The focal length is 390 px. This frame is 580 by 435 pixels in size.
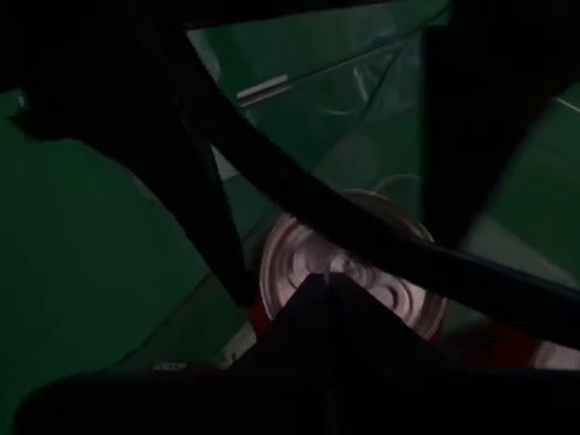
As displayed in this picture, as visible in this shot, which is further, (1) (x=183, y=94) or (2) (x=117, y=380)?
(1) (x=183, y=94)

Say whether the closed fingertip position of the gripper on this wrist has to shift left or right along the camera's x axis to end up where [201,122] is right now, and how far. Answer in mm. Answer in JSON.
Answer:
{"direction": "left", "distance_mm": 28}

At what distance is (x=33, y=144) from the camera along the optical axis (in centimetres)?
29.4

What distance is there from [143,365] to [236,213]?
0.359 feet

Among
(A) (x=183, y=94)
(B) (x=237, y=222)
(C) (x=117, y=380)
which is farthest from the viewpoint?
(B) (x=237, y=222)

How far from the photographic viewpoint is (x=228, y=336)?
0.233 m

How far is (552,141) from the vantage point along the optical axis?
0.268 meters

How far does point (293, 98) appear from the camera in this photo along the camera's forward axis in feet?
0.962

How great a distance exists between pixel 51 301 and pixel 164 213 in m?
0.092

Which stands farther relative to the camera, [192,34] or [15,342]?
[192,34]

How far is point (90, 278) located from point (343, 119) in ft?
0.673

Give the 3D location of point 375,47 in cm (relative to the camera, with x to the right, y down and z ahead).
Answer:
(6.6, -13.2, 30.6)

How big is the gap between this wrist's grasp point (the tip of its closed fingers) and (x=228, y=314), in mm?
142

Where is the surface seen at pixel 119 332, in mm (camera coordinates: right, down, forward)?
(-106, 71, 238)

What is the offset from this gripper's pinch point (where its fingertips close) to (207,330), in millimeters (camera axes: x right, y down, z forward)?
(-57, 49, 126)

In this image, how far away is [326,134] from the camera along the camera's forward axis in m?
0.281

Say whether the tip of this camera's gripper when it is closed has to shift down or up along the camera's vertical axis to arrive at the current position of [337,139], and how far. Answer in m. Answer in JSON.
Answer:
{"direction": "up", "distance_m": 0.074}

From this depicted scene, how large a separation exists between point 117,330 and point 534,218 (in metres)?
0.270

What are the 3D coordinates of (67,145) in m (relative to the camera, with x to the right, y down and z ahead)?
(-0.170, -0.055, 0.293)

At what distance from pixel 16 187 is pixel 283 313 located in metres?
0.288

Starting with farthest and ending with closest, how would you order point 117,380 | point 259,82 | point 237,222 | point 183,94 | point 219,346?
point 259,82, point 237,222, point 219,346, point 183,94, point 117,380

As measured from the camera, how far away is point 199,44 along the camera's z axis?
31.8cm

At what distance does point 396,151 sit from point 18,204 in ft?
0.890

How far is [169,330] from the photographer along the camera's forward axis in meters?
0.237

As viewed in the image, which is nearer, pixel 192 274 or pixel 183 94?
pixel 183 94

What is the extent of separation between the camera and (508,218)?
0.250 m

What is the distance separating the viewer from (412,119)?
280 millimetres
